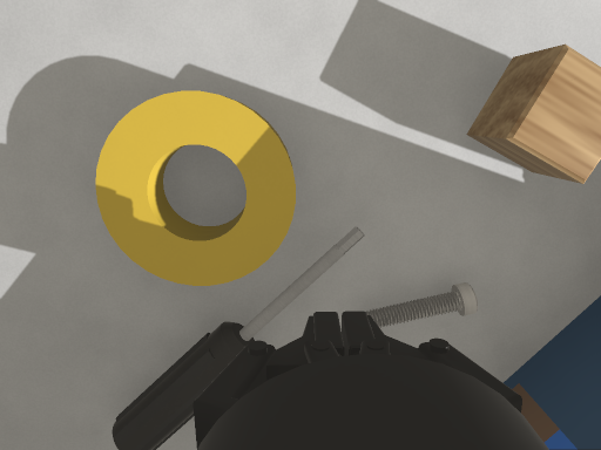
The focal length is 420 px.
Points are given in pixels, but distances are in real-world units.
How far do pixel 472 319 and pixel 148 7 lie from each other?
169 millimetres

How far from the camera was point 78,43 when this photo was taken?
0.460ft

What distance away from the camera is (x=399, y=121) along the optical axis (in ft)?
0.497

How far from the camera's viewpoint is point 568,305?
17.4cm

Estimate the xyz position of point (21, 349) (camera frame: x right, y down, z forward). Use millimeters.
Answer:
(-112, 50, 168)

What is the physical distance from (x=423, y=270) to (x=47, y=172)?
146mm

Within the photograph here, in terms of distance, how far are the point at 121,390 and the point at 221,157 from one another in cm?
10.7

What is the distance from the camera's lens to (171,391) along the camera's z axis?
0.508 feet

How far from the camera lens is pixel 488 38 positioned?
146mm

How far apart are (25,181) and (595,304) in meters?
0.227

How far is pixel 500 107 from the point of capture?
0.138 metres

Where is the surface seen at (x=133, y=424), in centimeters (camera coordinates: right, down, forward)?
(-6.3, 7.6, 15.8)

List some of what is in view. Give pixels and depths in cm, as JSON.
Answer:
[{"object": "bolt", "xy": [429, 306], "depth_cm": 16.1}, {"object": "screwdriver", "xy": [204, 365], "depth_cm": 15.2}, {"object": "cube", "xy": [546, 114], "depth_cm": 12.3}]

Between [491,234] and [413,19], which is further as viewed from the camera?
[491,234]

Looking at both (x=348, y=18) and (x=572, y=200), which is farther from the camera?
(x=572, y=200)

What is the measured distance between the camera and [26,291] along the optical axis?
162 millimetres

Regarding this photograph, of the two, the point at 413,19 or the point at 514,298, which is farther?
the point at 514,298

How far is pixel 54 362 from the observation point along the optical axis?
170 mm
